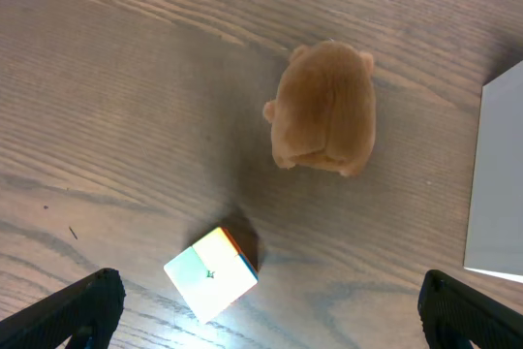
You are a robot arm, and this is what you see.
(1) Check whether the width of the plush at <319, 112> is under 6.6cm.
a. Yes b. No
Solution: b
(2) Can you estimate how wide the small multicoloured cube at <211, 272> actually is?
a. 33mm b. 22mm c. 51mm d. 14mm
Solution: c
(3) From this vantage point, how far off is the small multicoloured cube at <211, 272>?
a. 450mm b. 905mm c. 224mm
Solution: c
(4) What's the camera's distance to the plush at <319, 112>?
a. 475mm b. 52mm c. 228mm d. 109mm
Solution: c
